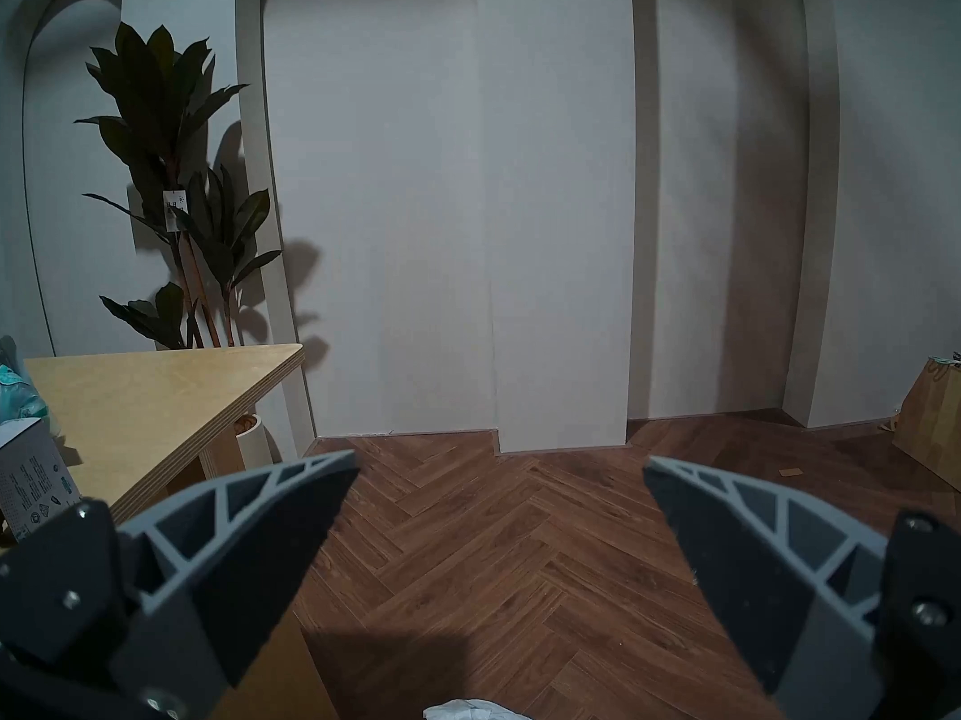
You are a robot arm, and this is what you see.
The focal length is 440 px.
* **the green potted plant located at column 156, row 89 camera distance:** 103.4 centimeters.
